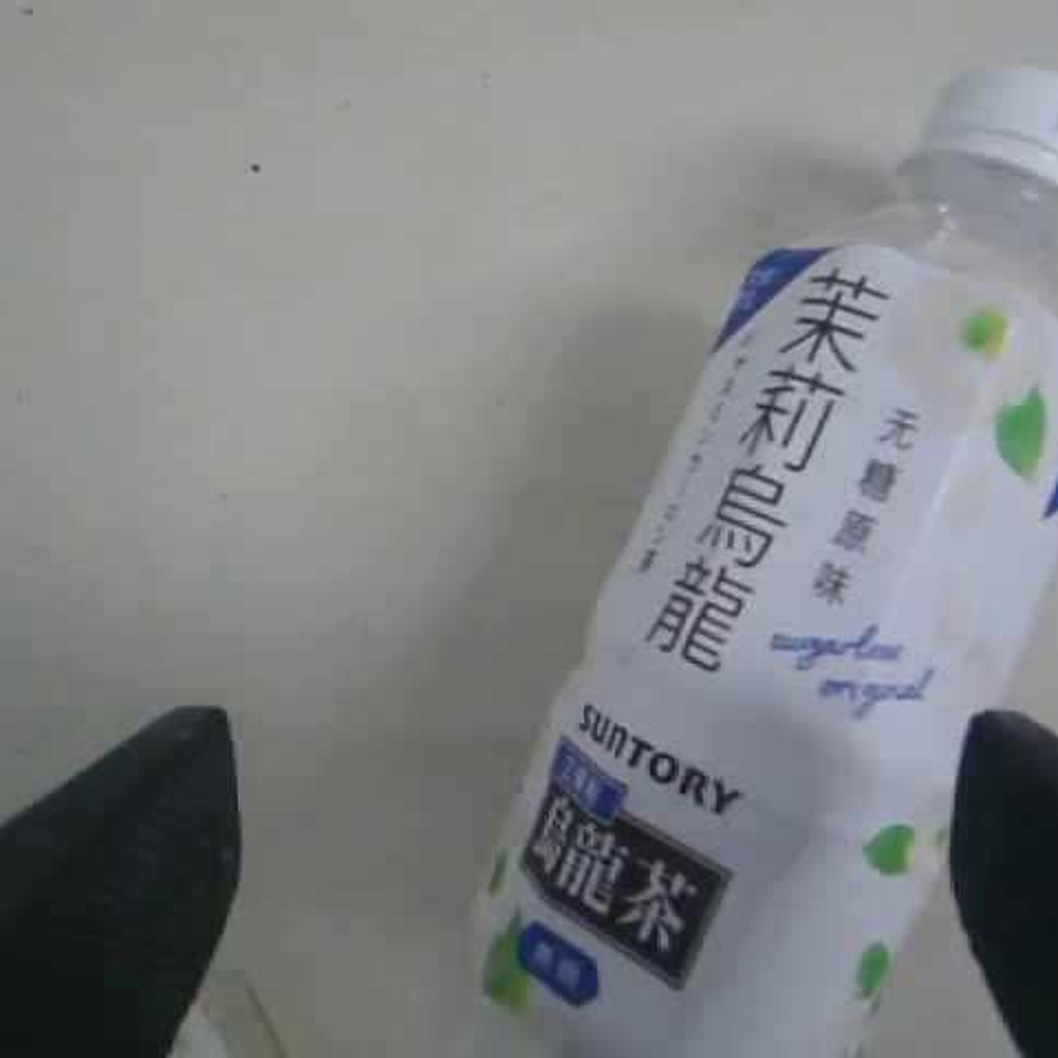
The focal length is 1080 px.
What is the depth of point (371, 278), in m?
0.266
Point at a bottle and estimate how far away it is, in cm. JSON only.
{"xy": [721, 854], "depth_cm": 14.5}
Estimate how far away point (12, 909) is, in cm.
7.7
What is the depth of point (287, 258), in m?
0.275
